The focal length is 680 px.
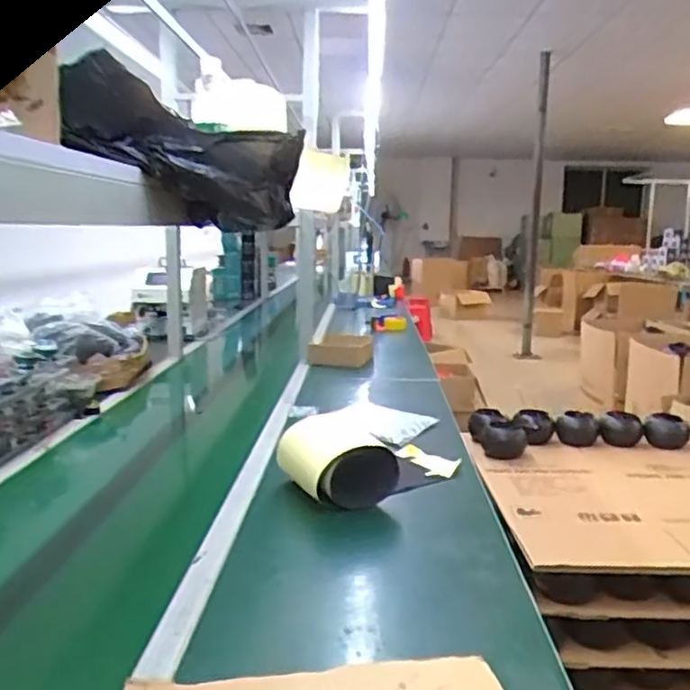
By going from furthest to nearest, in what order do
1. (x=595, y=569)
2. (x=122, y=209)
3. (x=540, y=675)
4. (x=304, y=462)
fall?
(x=595, y=569) > (x=304, y=462) > (x=540, y=675) > (x=122, y=209)

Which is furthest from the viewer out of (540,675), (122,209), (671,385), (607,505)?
(671,385)

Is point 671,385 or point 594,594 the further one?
point 671,385

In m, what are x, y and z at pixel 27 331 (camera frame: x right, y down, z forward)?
(-0.837, -0.034, 1.783)

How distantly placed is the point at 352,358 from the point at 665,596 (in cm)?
105.9

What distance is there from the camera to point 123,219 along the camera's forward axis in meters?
0.632

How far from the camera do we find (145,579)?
147.9 cm

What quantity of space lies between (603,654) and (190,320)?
5.964ft

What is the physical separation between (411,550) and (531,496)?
809 millimetres

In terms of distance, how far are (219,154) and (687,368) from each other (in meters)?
2.392

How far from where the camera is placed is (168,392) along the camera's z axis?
2479mm

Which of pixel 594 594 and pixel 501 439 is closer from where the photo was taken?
pixel 594 594

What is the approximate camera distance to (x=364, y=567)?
90.9 centimetres

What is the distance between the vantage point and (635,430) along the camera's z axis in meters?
2.062

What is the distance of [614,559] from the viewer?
4.561 feet

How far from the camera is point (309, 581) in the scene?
87.2cm

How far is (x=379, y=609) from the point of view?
2.622 ft

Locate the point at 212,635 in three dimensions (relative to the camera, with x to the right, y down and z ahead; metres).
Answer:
(-0.154, 0.337, 0.786)

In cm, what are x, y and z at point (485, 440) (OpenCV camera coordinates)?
(41.0, 27.8, 198.3)

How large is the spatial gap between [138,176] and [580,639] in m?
1.249

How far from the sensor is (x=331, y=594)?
85.0 cm

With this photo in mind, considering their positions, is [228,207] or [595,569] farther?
[595,569]

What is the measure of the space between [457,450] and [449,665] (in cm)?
65.0
